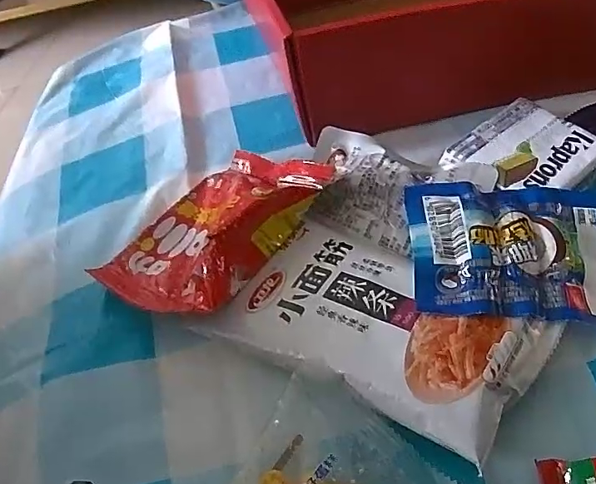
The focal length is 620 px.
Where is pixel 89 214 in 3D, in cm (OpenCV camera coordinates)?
(-10.5, -1.7, 30.5)

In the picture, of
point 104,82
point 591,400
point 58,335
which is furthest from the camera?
point 104,82

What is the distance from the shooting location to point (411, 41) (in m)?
0.28

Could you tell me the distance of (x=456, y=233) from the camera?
233 millimetres

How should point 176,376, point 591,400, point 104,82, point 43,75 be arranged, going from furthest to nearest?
point 43,75 → point 104,82 → point 176,376 → point 591,400

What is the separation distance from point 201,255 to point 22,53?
1.15 meters

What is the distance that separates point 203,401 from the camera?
0.716ft

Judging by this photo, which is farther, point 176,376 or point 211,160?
point 211,160

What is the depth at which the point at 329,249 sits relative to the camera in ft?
0.79

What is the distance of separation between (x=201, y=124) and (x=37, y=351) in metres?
0.15

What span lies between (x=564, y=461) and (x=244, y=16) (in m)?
0.37

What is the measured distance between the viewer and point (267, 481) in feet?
0.61

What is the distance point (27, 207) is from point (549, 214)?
0.27 meters

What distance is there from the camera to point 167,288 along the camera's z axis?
239mm

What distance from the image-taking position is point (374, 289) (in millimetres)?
224

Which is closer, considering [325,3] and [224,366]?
[224,366]

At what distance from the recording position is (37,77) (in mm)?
1065

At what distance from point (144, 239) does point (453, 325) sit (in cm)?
13.5

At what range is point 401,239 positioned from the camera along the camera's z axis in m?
0.25

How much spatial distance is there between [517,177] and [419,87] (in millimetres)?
67

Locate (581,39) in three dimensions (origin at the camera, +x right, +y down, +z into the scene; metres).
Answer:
(0.144, -0.111, 0.289)

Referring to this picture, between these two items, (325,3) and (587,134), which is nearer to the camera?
(587,134)

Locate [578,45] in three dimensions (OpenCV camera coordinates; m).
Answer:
(0.144, -0.108, 0.292)
